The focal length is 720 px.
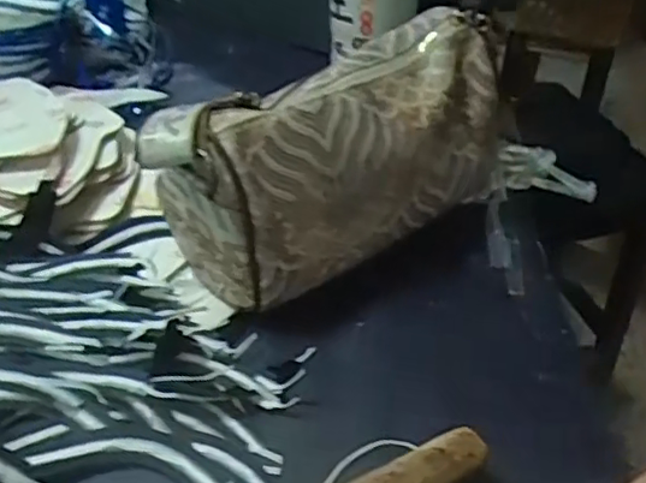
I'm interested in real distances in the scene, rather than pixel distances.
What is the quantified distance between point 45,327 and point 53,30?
33.3 cm

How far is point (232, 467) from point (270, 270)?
118mm

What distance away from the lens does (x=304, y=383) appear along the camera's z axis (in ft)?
1.410

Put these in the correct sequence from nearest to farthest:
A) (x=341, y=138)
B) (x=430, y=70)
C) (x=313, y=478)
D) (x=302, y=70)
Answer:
(x=313, y=478), (x=341, y=138), (x=430, y=70), (x=302, y=70)

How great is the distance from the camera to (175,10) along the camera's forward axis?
0.868 meters

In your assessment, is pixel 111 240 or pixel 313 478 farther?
pixel 111 240

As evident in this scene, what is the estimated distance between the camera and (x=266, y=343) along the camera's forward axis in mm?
456

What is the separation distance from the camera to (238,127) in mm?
407

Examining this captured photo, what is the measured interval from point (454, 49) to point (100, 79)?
350mm

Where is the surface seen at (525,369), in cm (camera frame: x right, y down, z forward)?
(12.6, 8.0, 44.7)

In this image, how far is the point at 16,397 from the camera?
389 millimetres

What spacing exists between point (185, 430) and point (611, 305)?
3.147ft

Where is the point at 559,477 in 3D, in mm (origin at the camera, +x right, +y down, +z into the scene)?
(127, 127, 383)

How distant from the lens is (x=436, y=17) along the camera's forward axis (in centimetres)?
50.0

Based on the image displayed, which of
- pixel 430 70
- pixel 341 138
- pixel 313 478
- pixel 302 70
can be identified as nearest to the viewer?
pixel 313 478

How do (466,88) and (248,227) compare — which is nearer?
(248,227)

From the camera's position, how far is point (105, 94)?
66.4cm

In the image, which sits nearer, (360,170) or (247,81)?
(360,170)

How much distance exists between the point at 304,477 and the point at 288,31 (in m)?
0.532

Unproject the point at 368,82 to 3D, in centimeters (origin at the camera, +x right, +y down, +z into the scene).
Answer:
(2.9, -10.2, 46.6)

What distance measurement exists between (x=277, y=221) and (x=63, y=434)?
165 millimetres

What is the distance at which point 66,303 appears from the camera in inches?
17.47

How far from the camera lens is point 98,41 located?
707mm
